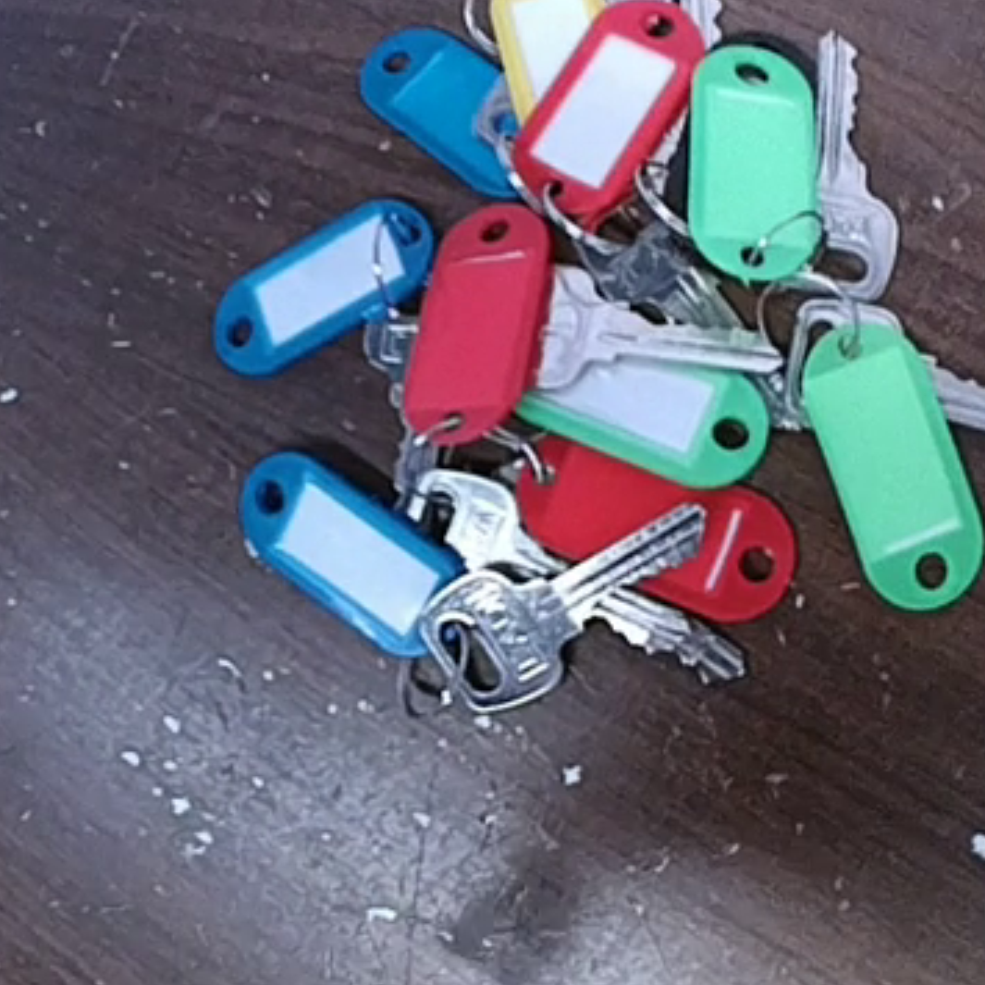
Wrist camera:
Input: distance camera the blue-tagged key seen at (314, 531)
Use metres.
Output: Depth: 0.171 metres.
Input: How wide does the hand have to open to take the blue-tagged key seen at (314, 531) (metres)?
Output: The blue-tagged key seen at (314, 531): about 0.021 metres.
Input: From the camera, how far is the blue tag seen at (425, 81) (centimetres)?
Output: 17.1 centimetres or so.
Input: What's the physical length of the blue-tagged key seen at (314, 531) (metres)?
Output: I'd say 0.041 metres.
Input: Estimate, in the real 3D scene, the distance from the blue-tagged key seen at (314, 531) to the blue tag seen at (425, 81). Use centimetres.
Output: Straight line: 9.1 centimetres.
